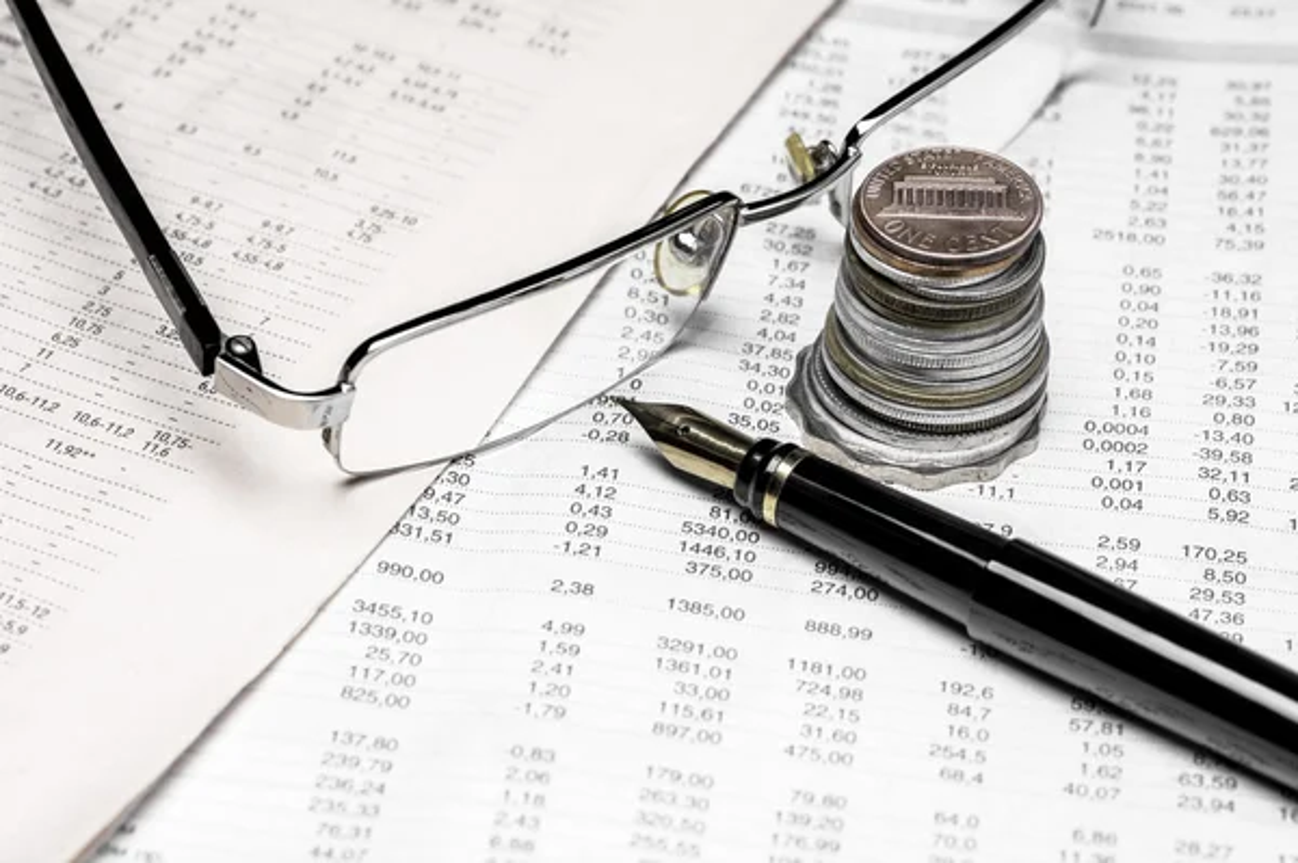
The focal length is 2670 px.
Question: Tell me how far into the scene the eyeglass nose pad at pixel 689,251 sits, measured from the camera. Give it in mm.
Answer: 296

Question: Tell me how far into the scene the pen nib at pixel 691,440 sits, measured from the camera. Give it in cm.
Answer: 27.2

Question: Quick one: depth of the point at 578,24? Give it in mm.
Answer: 338

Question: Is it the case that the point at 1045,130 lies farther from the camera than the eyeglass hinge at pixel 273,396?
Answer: Yes.

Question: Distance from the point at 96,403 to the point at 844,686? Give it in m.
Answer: 0.085

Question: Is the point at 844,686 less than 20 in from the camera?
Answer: Yes.

